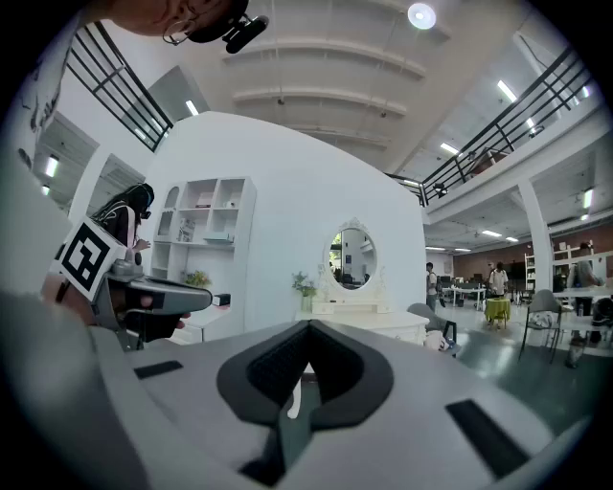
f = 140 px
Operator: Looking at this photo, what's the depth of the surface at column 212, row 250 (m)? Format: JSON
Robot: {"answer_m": 1.27}
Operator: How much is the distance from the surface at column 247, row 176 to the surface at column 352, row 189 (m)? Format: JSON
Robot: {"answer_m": 1.01}
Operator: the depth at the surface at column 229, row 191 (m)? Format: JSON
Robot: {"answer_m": 1.25}
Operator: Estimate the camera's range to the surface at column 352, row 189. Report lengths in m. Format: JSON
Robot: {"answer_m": 1.37}
